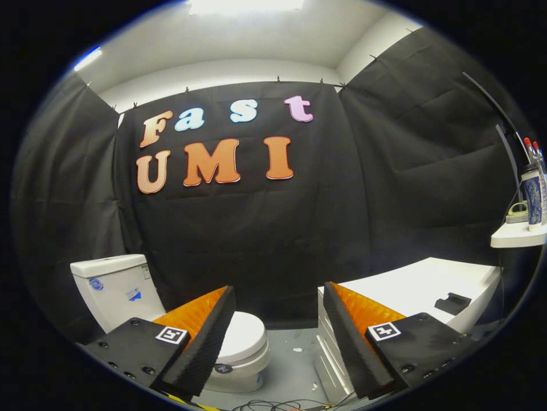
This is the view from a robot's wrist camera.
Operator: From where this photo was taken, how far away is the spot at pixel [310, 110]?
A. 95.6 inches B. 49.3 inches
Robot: B
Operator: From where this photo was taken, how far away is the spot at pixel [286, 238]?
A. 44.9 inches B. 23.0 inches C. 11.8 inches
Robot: A
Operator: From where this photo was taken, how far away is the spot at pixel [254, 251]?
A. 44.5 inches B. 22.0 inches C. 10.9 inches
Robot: A
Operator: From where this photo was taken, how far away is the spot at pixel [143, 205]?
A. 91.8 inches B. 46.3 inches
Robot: B
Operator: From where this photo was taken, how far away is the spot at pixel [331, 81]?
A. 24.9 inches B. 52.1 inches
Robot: B
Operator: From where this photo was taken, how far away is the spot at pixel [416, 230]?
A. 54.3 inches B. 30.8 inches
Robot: B
